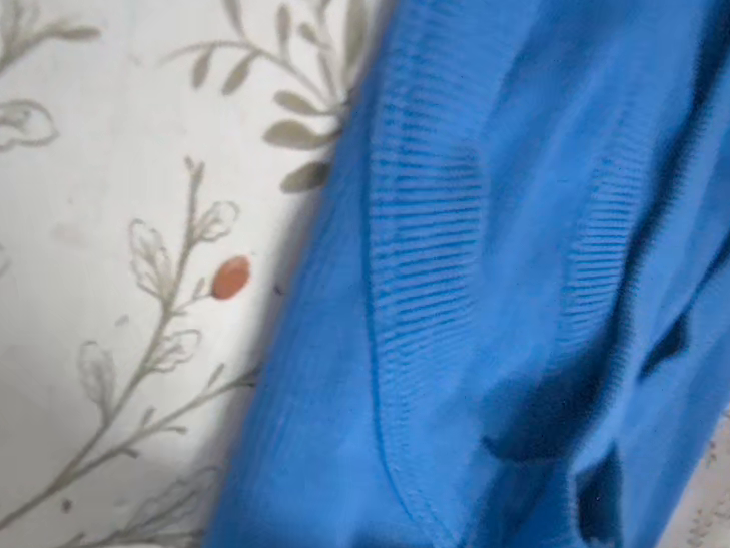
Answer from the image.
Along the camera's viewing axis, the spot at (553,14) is 0.126 m out.
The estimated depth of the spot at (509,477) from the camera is 0.145 m.
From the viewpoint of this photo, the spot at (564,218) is 0.137 m away.
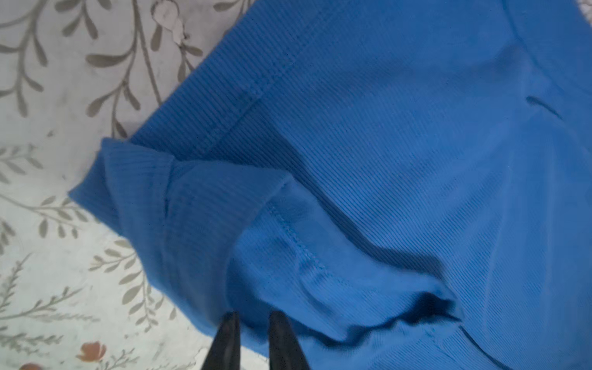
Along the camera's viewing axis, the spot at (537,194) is 0.182 m out.
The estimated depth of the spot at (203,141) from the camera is 0.098 m.
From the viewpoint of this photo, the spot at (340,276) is 0.142 m away.
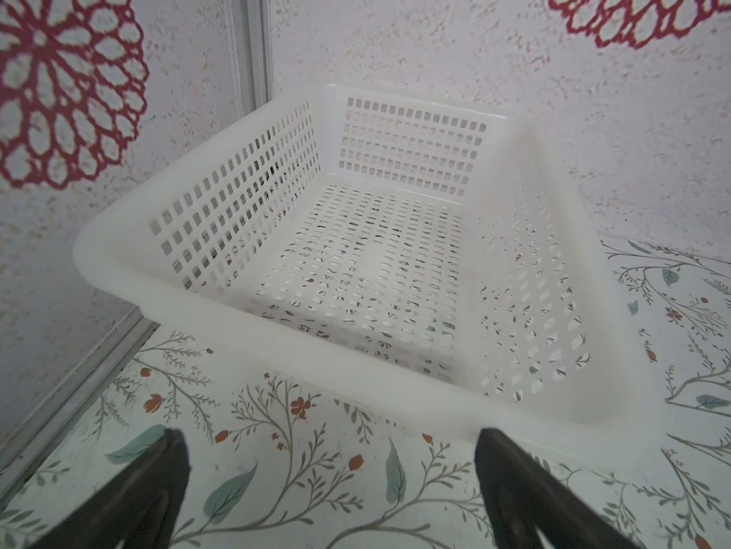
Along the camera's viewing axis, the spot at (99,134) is 0.222 m out.
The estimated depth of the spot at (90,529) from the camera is 0.056 m.
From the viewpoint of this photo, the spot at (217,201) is 0.221 m away.
